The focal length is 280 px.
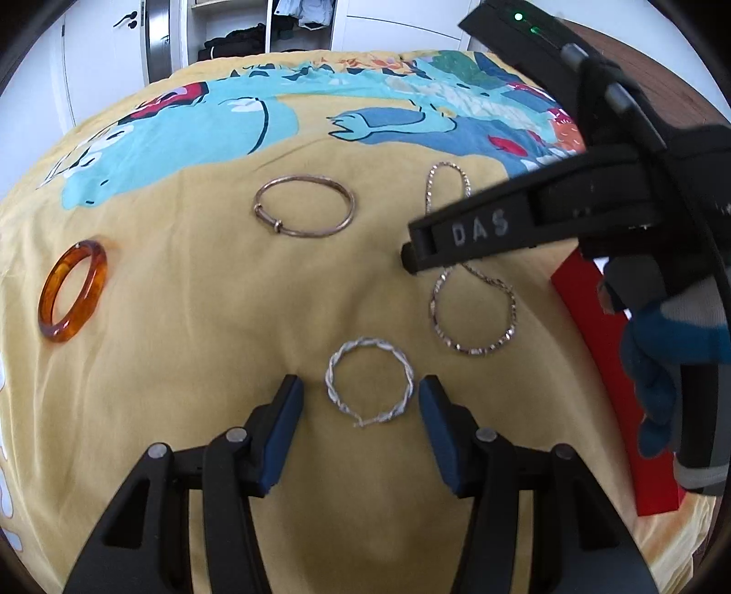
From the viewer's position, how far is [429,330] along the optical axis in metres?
0.135

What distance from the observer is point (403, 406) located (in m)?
0.114

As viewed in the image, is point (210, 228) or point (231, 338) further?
point (210, 228)

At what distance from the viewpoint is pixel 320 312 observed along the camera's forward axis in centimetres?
13.2

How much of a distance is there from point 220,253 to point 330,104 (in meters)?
0.271

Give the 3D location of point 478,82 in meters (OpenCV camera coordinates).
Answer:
(0.337, -0.652, 0.562)

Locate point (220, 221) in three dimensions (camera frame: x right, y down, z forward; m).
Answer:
(-0.088, -0.054, 0.154)

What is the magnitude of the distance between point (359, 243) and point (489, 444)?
0.412 ft

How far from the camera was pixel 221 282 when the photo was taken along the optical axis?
132 millimetres

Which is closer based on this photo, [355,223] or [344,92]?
[355,223]

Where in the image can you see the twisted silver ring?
(370, 381)

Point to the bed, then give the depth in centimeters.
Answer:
(183, 320), 11.7 centimeters

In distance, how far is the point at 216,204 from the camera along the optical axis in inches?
6.35

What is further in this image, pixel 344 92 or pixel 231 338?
pixel 344 92

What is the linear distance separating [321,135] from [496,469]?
0.887 feet

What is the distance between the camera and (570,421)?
4.37 inches

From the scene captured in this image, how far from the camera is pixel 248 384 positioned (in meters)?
0.108

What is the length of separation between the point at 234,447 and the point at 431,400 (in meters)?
0.070

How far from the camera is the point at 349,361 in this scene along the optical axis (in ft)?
0.402
